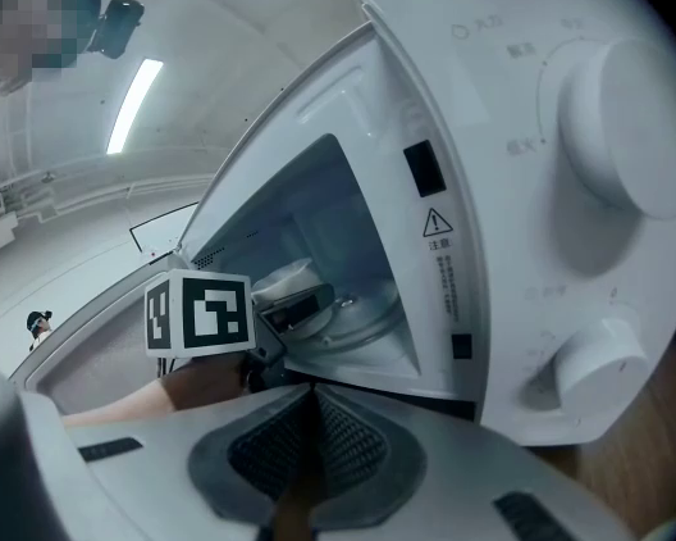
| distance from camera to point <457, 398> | 13 centimetres. |
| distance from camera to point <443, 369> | 12 centimetres. |
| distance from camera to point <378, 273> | 38 centimetres. |
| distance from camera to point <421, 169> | 8 centimetres. |
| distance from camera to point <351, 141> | 9 centimetres. |
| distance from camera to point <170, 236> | 145 centimetres. |
